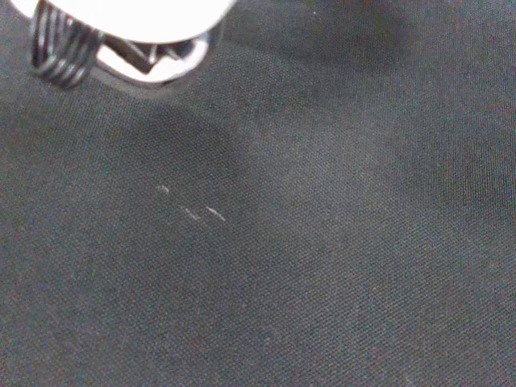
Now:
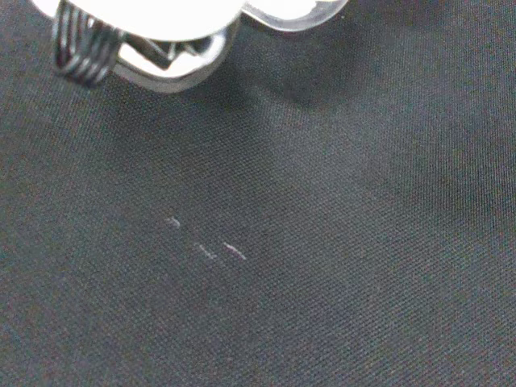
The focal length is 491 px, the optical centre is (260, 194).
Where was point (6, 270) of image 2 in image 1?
[21, 227]
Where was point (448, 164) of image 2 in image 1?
[404, 142]
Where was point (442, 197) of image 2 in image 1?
[397, 170]
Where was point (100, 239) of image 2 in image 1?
[100, 203]
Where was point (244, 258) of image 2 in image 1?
[224, 219]
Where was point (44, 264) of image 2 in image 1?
[53, 222]
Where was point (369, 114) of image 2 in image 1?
[336, 98]
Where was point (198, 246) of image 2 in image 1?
[184, 209]
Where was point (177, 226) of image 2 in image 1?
[166, 193]
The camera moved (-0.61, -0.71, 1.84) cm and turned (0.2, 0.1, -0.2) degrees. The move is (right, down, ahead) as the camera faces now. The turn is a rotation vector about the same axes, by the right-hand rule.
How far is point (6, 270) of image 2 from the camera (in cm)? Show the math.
In image 1: (21, 227)
Lens distortion: small
Corrected for the turn = (21, 227) rotated by (-0.2, -0.1, 0.2) degrees = (20, 228)
Disparity in y = 228 - 270 = -42 px
Pixels from centre = 228 - 194 = 34 px
Depth = (focal length * move down - pixels from centre * move ahead) / disparity = (491 * (-0.71) - 34 * 1.84) / (-42) = (-348.61 - 62.56) / (-42) = -411.17 / (-42) = 9.8 cm
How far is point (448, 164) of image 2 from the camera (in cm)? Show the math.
In image 1: (404, 142)
Lens distortion: small
Corrected for the turn = (404, 142) rotated by (-0.2, -0.1, 0.2) degrees = (403, 144)
Disparity in x = 403 - 448 = -45 px
Pixels from centre = 403 - 260 = 143 px
Depth = (focal length * move right - pixels from centre * move ahead) / disparity = (491 * (-0.61) - 143 * 1.84) / (-45) = (-299.51 - 263.12) / (-45) = -562.63 / (-45) = 12.5 cm
